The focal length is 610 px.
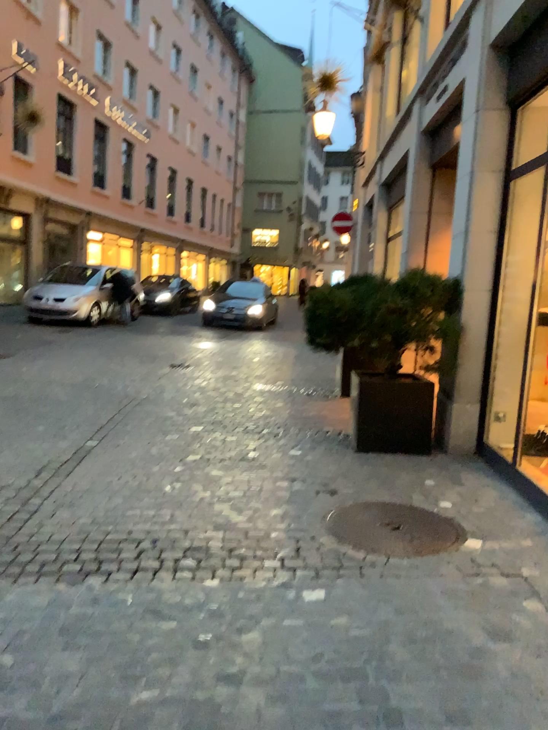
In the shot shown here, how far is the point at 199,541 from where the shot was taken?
3.09m

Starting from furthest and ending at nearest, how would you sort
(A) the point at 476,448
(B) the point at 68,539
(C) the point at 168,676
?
(A) the point at 476,448
(B) the point at 68,539
(C) the point at 168,676

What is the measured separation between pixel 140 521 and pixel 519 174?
3559 mm

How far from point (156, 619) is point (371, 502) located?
177cm

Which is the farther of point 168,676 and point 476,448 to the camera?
point 476,448

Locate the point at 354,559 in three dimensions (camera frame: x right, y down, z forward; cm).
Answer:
(40, 99, 296)

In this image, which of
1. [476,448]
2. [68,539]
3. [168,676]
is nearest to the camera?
[168,676]

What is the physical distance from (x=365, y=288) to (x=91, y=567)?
296cm

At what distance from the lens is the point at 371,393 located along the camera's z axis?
4.79 metres

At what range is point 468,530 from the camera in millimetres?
3355

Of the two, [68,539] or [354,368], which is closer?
[68,539]

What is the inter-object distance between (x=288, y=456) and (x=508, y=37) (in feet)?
11.1

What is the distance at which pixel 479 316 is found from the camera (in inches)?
184

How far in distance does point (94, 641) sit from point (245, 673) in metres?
0.58

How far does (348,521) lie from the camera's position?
3.41 meters

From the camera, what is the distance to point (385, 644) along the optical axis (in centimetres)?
224

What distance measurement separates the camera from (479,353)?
471 centimetres

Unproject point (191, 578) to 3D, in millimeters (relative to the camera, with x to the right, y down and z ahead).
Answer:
(-363, 988, 2695)

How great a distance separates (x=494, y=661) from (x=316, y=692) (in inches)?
27.0

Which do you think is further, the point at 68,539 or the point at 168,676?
the point at 68,539

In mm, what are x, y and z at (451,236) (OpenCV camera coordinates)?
(1397, -945, 4750)

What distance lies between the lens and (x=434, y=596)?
2.62m

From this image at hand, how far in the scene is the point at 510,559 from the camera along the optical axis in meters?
3.01
